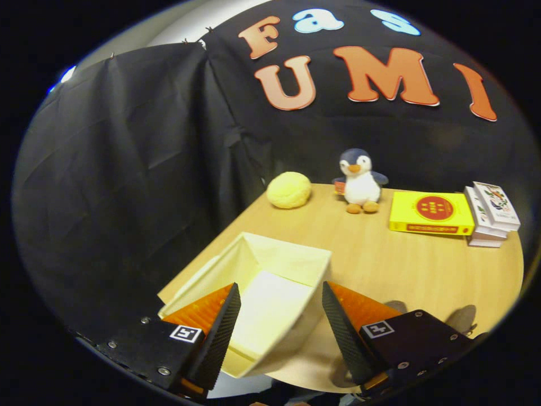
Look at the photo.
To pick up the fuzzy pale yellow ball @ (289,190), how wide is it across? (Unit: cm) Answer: Around 17.0 cm
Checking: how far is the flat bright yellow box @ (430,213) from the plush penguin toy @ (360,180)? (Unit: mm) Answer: Around 261 mm
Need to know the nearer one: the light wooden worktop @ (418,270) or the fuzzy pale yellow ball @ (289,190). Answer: The light wooden worktop
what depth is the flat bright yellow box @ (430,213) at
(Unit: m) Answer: Around 0.396 m
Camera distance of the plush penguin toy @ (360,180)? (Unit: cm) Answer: Around 55.7 cm
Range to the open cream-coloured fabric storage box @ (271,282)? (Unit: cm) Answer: Around 41.3 cm
